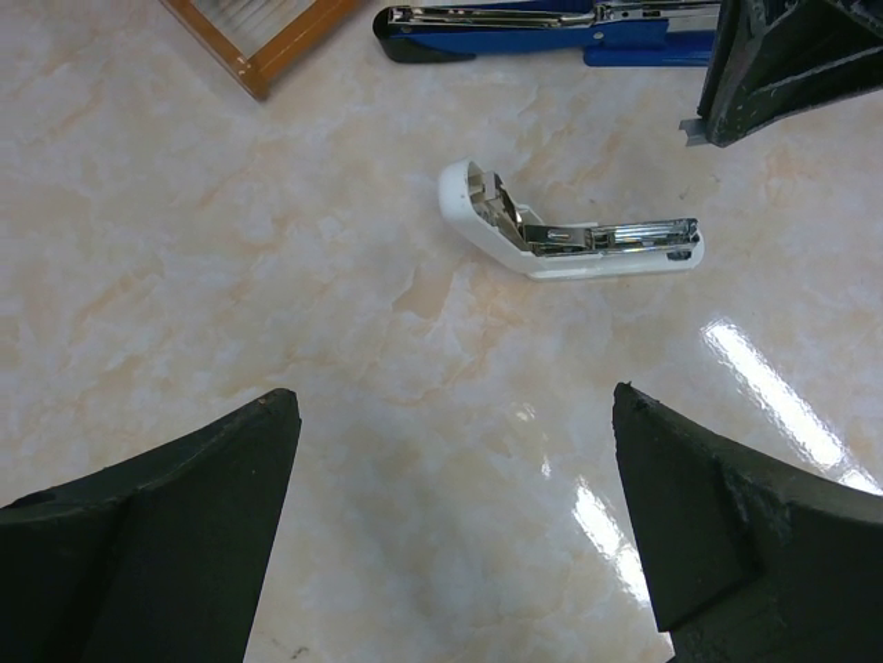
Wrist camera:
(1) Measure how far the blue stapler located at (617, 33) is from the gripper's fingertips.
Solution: 29.4 cm
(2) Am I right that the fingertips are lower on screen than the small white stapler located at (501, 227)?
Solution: yes
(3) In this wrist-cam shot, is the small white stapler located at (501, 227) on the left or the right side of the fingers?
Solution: right
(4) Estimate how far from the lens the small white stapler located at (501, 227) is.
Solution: 26.0 cm
